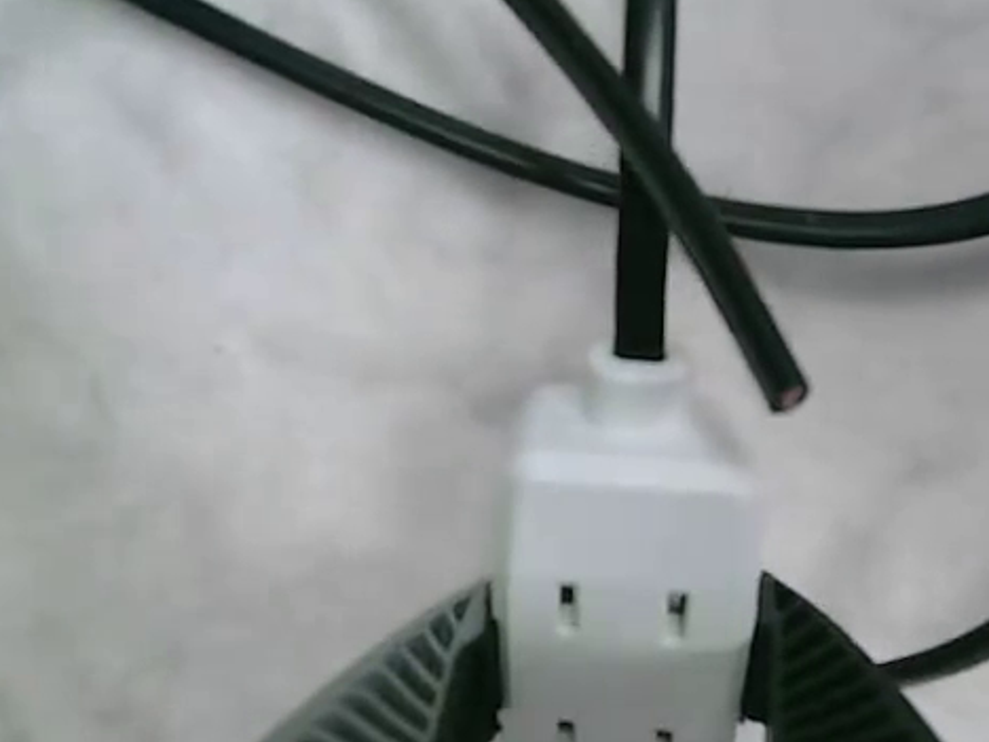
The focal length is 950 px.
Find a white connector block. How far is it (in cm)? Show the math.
Location: (630, 569)
Opposite edges: (505, 553), (756, 584)
Size in pixels = sqrt((756 - 505)^2 + (584 - 553)^2) = 253 px
Physical size: about 2.7 cm
Depth = focal length * physical size / size in pixels = 950 * 2.7 / 253 = 10.1 cm
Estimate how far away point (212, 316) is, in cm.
13.5
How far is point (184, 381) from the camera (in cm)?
13.8
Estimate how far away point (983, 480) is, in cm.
13.1
